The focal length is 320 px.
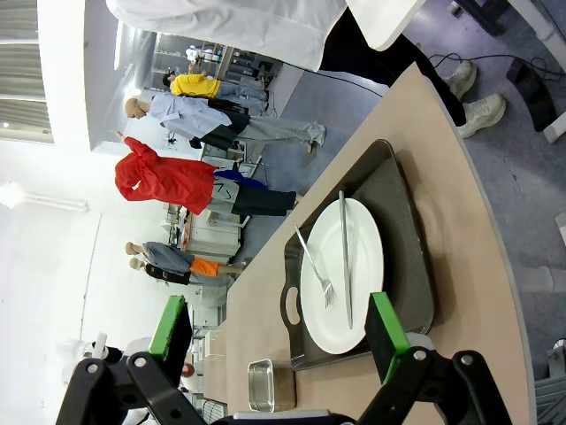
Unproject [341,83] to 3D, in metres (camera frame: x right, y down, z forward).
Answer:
(0.444, -1.041, 2.288)

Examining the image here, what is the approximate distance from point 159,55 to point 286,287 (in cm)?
616.5

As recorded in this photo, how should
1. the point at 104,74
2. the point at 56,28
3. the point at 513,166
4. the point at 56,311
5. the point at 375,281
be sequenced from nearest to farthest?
the point at 375,281 < the point at 513,166 < the point at 56,28 < the point at 104,74 < the point at 56,311

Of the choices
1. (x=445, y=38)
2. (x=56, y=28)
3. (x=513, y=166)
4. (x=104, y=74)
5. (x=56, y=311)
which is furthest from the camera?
(x=56, y=311)

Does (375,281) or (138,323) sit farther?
(138,323)

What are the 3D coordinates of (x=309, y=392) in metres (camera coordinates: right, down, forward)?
(0.052, 0.344, 0.574)

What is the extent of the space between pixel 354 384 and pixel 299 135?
2.174 meters

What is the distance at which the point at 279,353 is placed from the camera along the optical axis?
74.6cm

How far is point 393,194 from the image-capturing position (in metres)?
0.453

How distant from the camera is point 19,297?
3.948m

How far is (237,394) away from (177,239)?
3.325 m

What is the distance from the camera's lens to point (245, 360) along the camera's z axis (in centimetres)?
99.0

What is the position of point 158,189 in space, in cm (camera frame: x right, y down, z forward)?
(-96.1, -23.4, 233.5)

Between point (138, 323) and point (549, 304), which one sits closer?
point (549, 304)

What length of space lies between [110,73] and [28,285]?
3.717 meters

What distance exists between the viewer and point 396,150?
464 millimetres

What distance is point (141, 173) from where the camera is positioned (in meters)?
2.472

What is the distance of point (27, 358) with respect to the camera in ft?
12.079

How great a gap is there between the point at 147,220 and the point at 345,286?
18.889 ft

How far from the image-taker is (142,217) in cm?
558.2

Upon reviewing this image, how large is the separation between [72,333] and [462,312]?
5.709 meters

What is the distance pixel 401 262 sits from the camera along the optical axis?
0.415 m

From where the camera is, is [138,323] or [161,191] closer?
[161,191]
